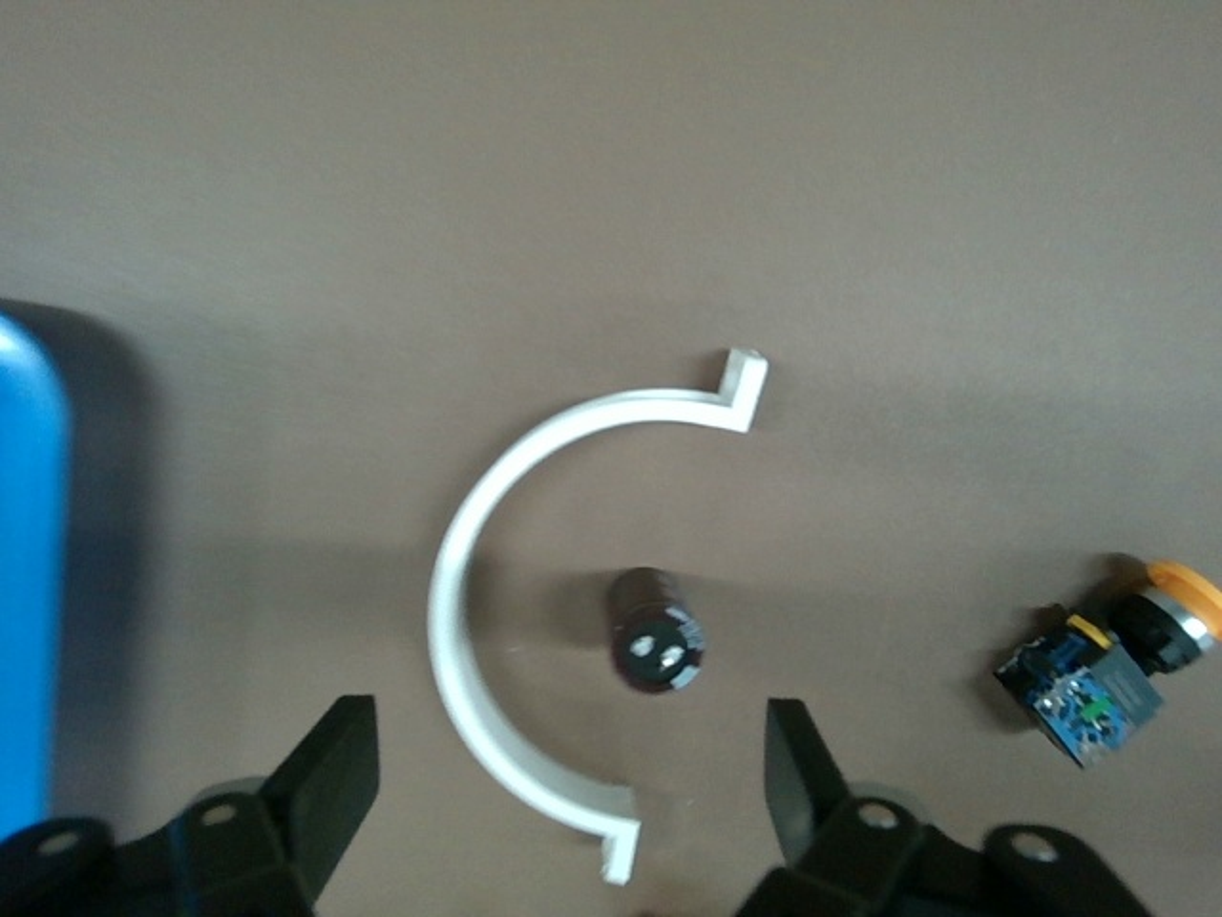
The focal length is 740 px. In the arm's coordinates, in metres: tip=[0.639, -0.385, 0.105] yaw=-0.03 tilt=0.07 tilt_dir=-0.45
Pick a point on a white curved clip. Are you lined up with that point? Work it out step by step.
White curved clip: at (583, 803)
Where the gripper would land: (570, 600)
Error right in the picture ≈ 0.002 m
Error up in the picture ≈ -0.071 m
Picture right, in the arm's axes = (cos(yaw), sin(yaw)) = (cos(-0.03), sin(-0.03)) = (1.000, -0.030)
Picture up, in the arm's axes = (-sin(yaw), cos(yaw)) = (0.030, 1.000)
Move = error right · picture right + error up · picture up = 0.002 · (1.000, -0.030) + (-0.071) · (0.030, 1.000) = (0.000, -0.071) m
New position = tip + move = (0.639, -0.385) + (0.000, -0.071) = (0.639, -0.456) m
Length of the move = √(0.000² + (-0.071)²) = 0.071 m
Lined up (within 0.02 m)? 0.071 ≥ 0.02, so no
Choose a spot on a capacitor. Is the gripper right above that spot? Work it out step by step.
Capacitor: at (655, 631)
Where the gripper would land: (570, 600)
Error right in the picture ≈ 0.026 m
Error up in the picture ≈ 0.004 m
Picture right, in the arm's axes = (cos(yaw), sin(yaw)) = (cos(-0.03), sin(-0.03)) = (1.000, -0.030)
Picture up, in the arm's axes = (-sin(yaw), cos(yaw)) = (0.030, 1.000)
Move = error right · picture right + error up · picture up = 0.026 · (1.000, -0.030) + 0.004 · (0.030, 1.000) = (0.026, 0.003) m
New position = tip + move = (0.639, -0.385) + (0.026, 0.003) = (0.665, -0.382) m
Length of the move = √(0.026² + 0.003²) = 0.026 m
Lined up (within 0.02 m)? 0.026 ≥ 0.02, so no
